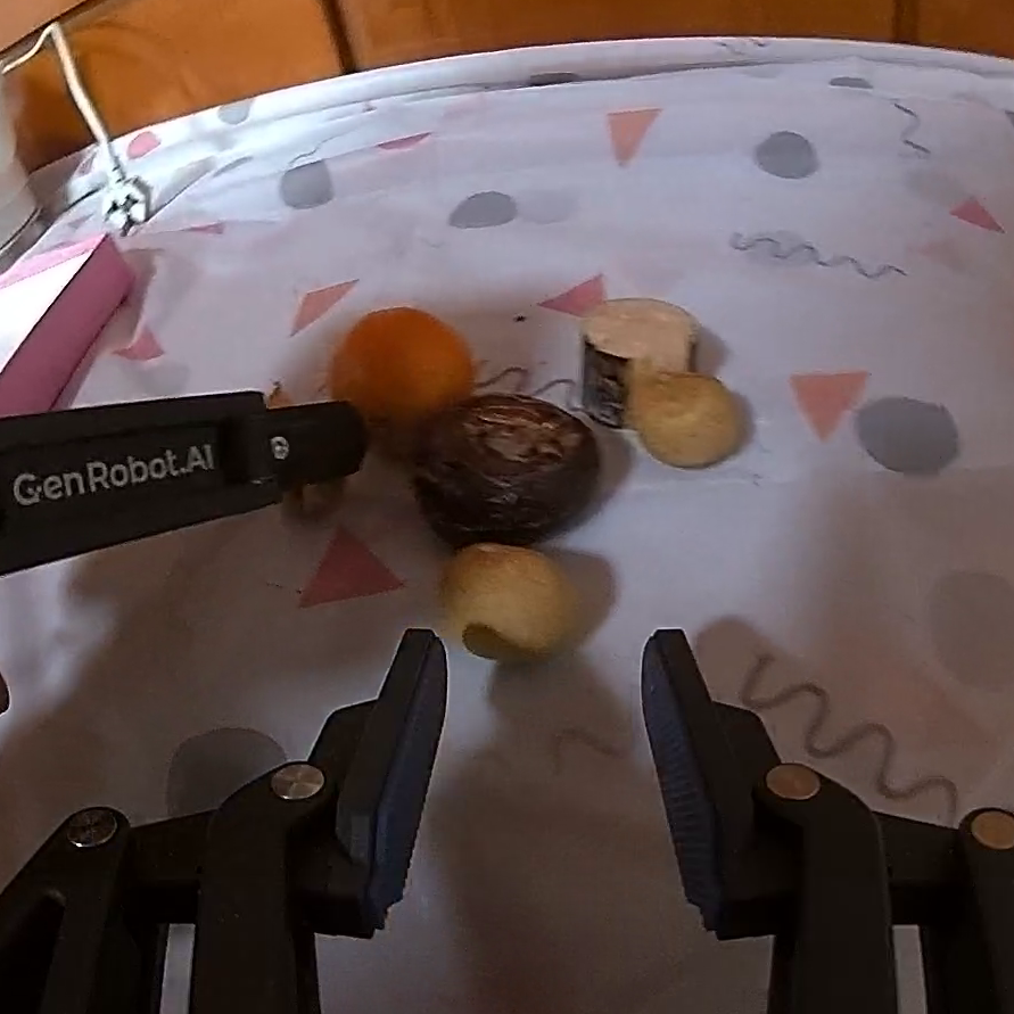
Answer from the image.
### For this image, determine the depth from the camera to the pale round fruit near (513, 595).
From the lens, the pale round fruit near (513, 595) is about 5.4 in away.

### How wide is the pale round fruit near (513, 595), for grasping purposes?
The pale round fruit near (513, 595) is roughly 1.1 in across.

